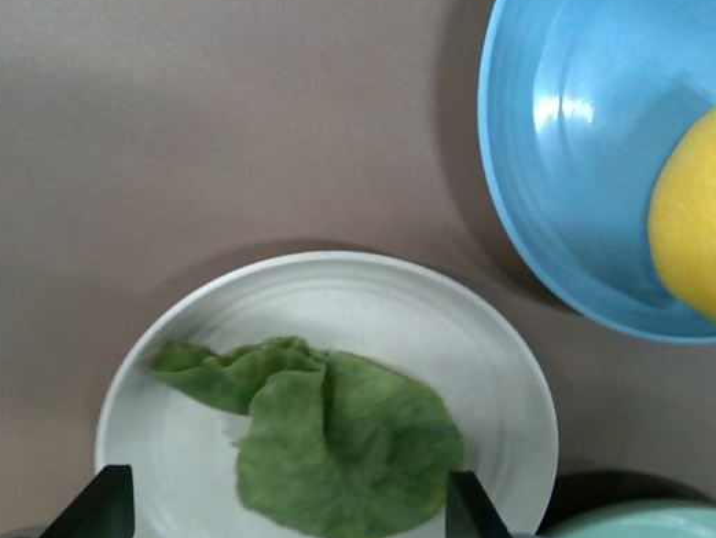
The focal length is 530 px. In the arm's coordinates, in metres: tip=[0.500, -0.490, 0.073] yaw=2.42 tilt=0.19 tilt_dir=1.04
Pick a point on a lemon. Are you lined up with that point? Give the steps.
Lemon: at (702, 224)
Where the gripper would land: (294, 405)
Error right in the picture ≈ 0.146 m
Error up in the picture ≈ 0.075 m
Picture right, in the arm's axes = (cos(yaw), sin(yaw)) = (cos(2.42), sin(2.42)) = (-0.751, 0.661)
Picture up, in the arm's axes = (-sin(yaw), cos(yaw)) = (-0.661, -0.751)
Move = error right × picture right + error up × picture up = 0.146 × (-0.751, 0.661) + 0.075 × (-0.661, -0.751) = (-0.159, 0.040) m
New position = tip + move = (0.500, -0.490) + (-0.159, 0.040) = (0.341, -0.450) m
Distance to move = √((-0.159)² + 0.040²) = 0.164 m
Lined up (within 0.02 m)? 0.164 ≥ 0.02, so no
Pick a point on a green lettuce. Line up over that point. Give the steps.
Green lettuce: at (352, 446)
Where the gripper would land: (294, 405)
Error right in the picture ≈ 0.025 m
Error up in the picture ≈ -0.027 m
Picture right, in the arm's axes = (cos(yaw), sin(yaw)) = (cos(2.42), sin(2.42)) = (-0.751, 0.661)
Picture up, in the arm's axes = (-sin(yaw), cos(yaw)) = (-0.661, -0.751)
Move = error right × picture right + error up × picture up = 0.025 × (-0.751, 0.661) + (-0.027) × (-0.661, -0.751) = (-0.001, 0.037) m
New position = tip + move = (0.500, -0.490) + (-0.001, 0.037) = (0.499, -0.453) m
Distance to move = √((-0.001)² + 0.037²) = 0.037 m
Lined up to begin with (within 0.02 m)? 0.037 ≥ 0.02, so no
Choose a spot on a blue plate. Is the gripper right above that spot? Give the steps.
Blue plate: at (609, 54)
Where the gripper would land: (294, 405)
Error right in the picture ≈ 0.124 m
Error up in the picture ≈ 0.136 m
Picture right, in the arm's axes = (cos(yaw), sin(yaw)) = (cos(2.42), sin(2.42)) = (-0.751, 0.661)
Picture up, in the arm's axes = (-sin(yaw), cos(yaw)) = (-0.661, -0.751)
Move = error right × picture right + error up × picture up = 0.124 × (-0.751, 0.661) + 0.136 × (-0.661, -0.751) = (-0.183, -0.020) m
New position = tip + move = (0.500, -0.490) + (-0.183, -0.020) = (0.317, -0.510) m
Distance to move = √((-0.183)² + (-0.020)²) = 0.184 m
Lined up (within 0.02 m)? 0.184 ≥ 0.02, so no
